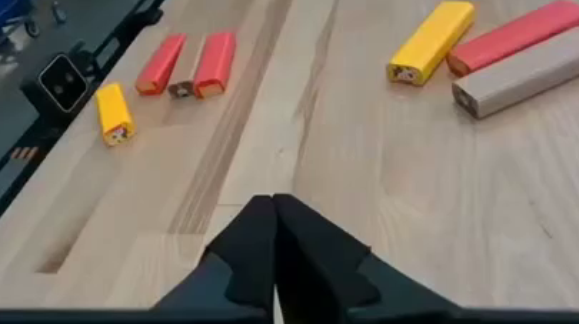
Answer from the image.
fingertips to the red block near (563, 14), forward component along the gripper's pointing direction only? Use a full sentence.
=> Looking down the gripper's axis, the fingertips are behind the red block near (563, 14) by 17.6 cm.
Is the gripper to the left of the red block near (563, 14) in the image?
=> Yes.
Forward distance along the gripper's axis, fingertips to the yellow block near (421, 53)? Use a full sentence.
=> Moving straight along its axis, the tool tip reaches the level of the yellow block near (421, 53) after 19.1 cm.
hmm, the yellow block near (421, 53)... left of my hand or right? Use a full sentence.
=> Measured against the claw, the yellow block near (421, 53) lies right.
